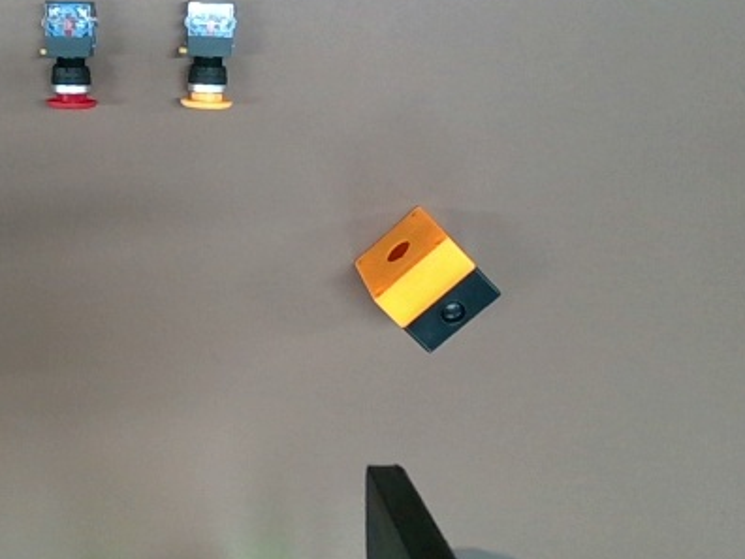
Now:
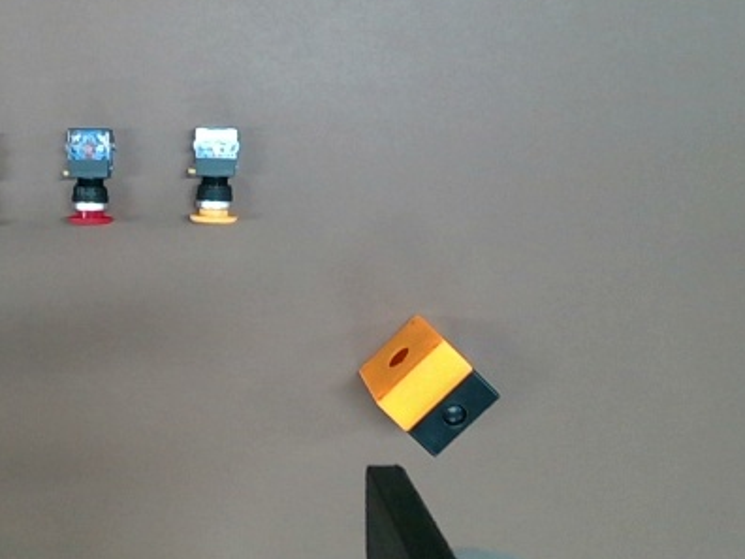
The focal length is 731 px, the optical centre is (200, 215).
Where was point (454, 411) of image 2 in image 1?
[452, 308]
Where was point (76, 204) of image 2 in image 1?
[55, 86]
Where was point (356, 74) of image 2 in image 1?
out of view
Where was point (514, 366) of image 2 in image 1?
[516, 261]
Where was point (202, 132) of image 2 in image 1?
[195, 7]
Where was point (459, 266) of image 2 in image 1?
[467, 156]
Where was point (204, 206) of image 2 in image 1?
[196, 89]
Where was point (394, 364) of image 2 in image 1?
[393, 258]
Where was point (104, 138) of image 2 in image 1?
[85, 12]
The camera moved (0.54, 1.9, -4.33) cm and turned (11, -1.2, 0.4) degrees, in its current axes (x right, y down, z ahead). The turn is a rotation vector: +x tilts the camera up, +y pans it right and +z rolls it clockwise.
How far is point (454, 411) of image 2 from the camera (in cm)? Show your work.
Match in image 1: (452, 308)
Lens distortion: small
Corrected for the turn = (452, 308) rotated by (-11, 1.2, -0.4) degrees = (482, 455)
Parallax in y = 455 - 411 = 44 px
Pixels from centre = 455 - 215 = 240 px
Depth = (focal length · move down - pixels from centre · move ahead) / parallax = (731 · 1.9 - 240 · (-4.33)) / 44 = (1388.9 - (-1039.2)) / 44 = 2428.1 / 44 = 55.2 cm
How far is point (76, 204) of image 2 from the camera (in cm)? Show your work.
Match in image 1: (55, 86)
Lens distortion: small
Corrected for the turn = (55, 86) rotated by (-11, 1.2, -0.4) degrees = (73, 229)
Parallax in y = 229 - 204 = 25 px
Pixels from centre = 229 - 215 = 14 px
Depth = (focal length · move down - pixels from centre · move ahead) / parallax = (731 · 1.9 - 14 · (-4.33)) / 25 = (1388.9 - (-60.62)) / 25 = 1449.52 / 25 = 58.0 cm
